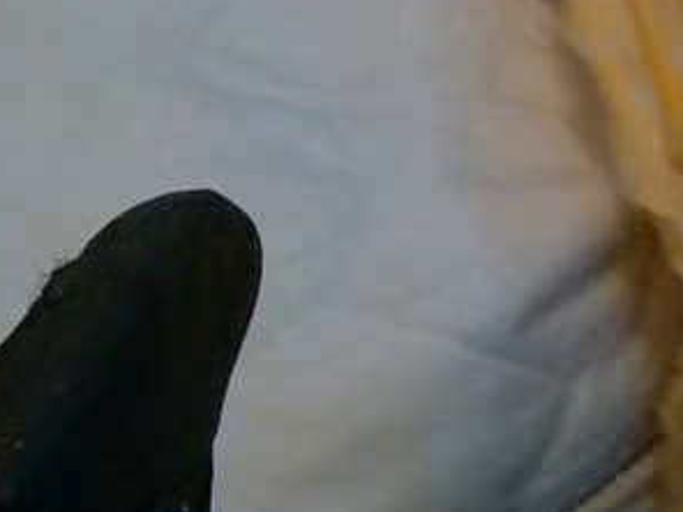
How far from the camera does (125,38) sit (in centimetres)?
38.0

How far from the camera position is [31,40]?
0.384 m

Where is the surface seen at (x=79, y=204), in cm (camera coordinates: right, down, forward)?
(-8.5, -1.7, 32.5)

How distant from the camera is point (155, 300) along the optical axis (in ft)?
0.258

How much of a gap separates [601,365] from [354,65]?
0.144 metres

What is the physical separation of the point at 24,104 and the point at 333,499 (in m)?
0.187

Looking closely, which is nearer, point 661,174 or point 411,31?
point 661,174

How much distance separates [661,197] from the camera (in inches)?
10.11

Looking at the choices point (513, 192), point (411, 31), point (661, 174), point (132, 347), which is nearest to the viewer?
point (132, 347)

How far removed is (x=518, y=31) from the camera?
1.176 ft

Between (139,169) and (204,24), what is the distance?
8.1 cm

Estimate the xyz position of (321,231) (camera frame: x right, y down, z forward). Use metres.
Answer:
(-0.006, -0.008, 0.308)

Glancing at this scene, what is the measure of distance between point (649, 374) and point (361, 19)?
0.176 meters

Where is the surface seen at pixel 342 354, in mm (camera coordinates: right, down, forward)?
(1, 29, 284)

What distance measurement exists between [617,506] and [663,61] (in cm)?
15.8

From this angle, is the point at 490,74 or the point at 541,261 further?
the point at 490,74

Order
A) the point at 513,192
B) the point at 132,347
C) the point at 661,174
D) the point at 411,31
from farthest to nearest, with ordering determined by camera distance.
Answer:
the point at 411,31 → the point at 513,192 → the point at 661,174 → the point at 132,347

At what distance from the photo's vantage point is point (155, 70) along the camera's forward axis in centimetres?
36.6

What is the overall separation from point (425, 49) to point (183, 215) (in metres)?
0.281

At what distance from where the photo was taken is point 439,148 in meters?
0.324

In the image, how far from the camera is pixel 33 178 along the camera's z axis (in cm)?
33.4

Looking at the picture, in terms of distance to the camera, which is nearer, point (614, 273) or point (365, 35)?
point (614, 273)

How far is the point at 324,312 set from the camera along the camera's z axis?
0.291m
